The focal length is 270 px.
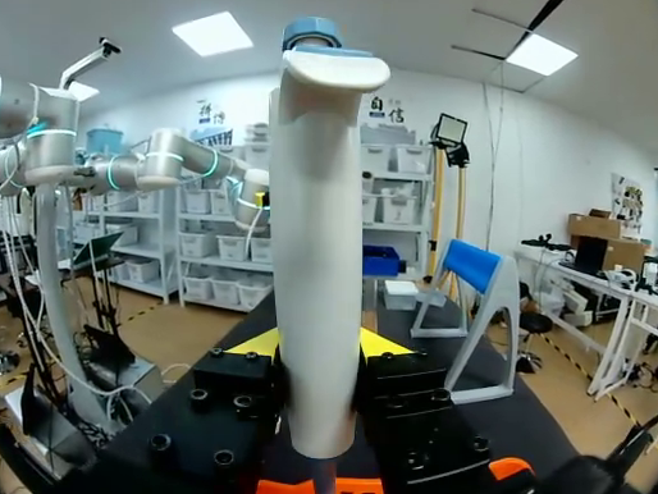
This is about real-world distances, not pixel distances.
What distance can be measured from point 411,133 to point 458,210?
3.132 ft

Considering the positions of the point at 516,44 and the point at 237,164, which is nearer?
the point at 237,164

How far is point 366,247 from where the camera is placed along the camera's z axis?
2703mm

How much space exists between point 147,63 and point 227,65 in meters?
0.968

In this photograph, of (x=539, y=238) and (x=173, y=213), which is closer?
(x=539, y=238)

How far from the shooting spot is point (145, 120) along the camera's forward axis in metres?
2.811

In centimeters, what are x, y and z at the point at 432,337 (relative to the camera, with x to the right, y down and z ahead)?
(27.9, 24.6, 66.6)

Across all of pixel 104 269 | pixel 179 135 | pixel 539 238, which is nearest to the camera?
pixel 179 135

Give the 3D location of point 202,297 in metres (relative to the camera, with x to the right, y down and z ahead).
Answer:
(-1.231, 0.509, 2.420)

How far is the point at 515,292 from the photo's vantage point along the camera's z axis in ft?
1.168

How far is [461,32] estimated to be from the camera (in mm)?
1530

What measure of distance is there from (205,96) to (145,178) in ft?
9.169

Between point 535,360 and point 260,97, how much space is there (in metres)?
3.691

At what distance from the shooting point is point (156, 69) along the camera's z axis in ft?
7.078

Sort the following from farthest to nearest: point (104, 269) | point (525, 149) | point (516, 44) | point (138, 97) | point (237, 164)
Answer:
point (138, 97), point (525, 149), point (516, 44), point (104, 269), point (237, 164)

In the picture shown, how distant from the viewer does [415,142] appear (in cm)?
251.9

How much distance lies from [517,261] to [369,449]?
2915mm

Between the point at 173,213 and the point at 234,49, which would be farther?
the point at 173,213

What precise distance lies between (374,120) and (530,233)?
220.5cm

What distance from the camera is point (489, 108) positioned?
2.352m

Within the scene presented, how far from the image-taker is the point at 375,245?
273.6 cm

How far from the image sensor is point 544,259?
5.851 feet

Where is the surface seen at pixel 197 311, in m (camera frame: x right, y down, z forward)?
(-1.303, 0.661, 2.425)
